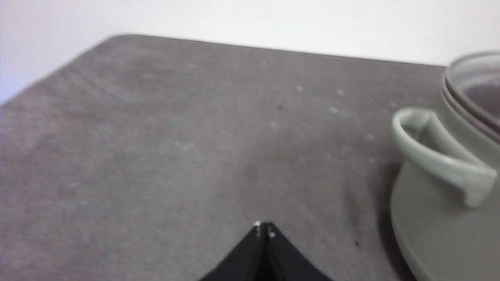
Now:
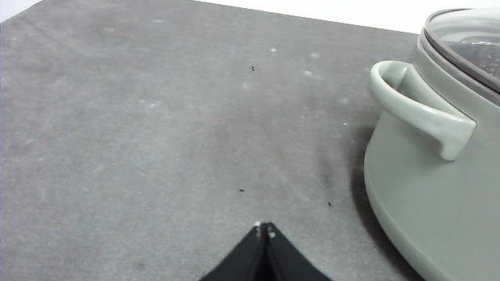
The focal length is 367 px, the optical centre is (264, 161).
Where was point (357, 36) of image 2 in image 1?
[383, 71]
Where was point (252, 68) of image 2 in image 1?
[280, 107]
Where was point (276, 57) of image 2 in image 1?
[303, 96]
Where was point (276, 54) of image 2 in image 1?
[303, 93]
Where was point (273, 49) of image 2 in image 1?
[300, 88]
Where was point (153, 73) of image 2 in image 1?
[187, 116]
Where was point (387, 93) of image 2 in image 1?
[407, 143]
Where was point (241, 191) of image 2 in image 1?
hidden
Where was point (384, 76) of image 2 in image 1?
[406, 125]
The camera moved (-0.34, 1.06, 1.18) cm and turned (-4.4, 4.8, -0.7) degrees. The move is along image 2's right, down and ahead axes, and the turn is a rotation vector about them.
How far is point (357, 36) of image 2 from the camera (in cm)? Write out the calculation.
Match in image 1: (383, 71)
Lens distortion: small
With the camera's turn undone = (383, 71) rotated by (4.4, -4.8, 0.7) degrees = (353, 44)
Parallax in y = 44 - 36 = 8 px, too small to triangulate
Estimated depth ≈ 66.4 cm
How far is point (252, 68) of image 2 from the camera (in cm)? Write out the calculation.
Match in image 1: (280, 107)
Lens distortion: small
With the camera's turn undone = (280, 107) rotated by (4.4, -4.8, 0.7) degrees = (250, 78)
Parallax in y = 78 - 68 = 10 px
Pixels from centre = 78 - 161 = -83 px
Depth = (focal length · move down - pixels from centre · move ahead) / parallax = (367 · 1.06 - (-83) · 1.18) / 10 = (389.02 - (-97.94)) / 10 = 486.96 / 10 = 48.7 cm
